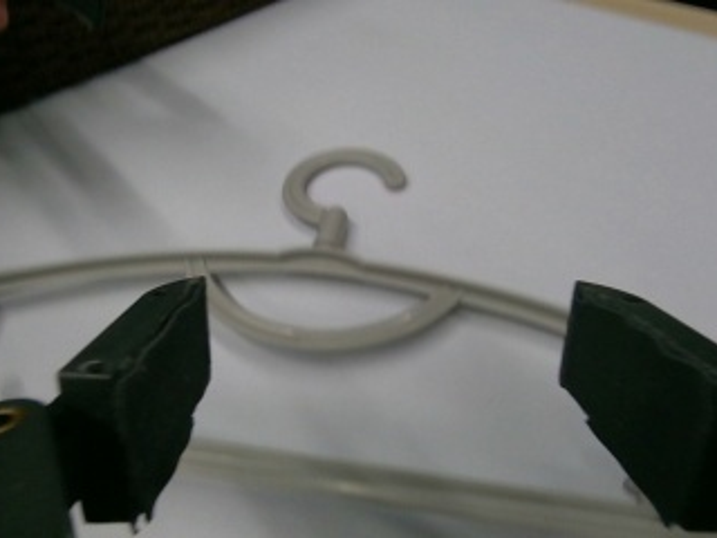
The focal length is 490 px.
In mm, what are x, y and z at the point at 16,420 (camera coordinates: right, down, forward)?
(-43, 19, 59)

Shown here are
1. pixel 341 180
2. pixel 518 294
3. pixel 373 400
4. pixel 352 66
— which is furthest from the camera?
pixel 352 66

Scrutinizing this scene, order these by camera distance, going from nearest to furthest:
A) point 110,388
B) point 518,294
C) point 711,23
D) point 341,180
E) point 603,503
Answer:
point 110,388 < point 603,503 < point 518,294 < point 341,180 < point 711,23

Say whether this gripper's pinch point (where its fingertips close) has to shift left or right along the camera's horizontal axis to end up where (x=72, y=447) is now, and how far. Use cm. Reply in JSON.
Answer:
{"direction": "left", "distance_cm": 4.3}

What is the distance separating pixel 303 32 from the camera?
15.45 inches

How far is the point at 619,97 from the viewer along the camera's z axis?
1.001 ft

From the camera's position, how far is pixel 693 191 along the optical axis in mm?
247

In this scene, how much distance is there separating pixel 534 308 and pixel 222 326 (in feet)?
0.431

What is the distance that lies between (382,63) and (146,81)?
174 mm

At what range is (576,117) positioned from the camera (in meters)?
0.294

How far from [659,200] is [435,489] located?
0.182m

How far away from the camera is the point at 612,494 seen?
158mm

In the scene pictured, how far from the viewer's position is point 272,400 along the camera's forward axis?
0.185 metres

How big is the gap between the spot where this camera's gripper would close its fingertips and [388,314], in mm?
97

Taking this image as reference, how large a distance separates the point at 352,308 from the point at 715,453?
0.499 feet

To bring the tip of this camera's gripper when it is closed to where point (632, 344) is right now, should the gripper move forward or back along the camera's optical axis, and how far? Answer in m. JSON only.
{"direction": "back", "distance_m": 0.032}

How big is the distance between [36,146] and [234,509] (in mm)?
273

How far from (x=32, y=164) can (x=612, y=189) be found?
13.20 inches

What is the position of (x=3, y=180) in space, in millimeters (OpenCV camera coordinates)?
(-216, -54, 284)

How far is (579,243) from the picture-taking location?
0.229 meters

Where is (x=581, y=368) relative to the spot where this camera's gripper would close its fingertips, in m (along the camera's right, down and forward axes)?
(0.038, 0.012, -0.019)

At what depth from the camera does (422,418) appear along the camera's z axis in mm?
178

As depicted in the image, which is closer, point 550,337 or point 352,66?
point 550,337

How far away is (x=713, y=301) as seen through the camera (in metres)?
0.204

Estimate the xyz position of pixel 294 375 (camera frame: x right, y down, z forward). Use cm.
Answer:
(-2.5, 4.2, 19.2)

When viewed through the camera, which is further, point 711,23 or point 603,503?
point 711,23

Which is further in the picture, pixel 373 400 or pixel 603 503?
pixel 373 400
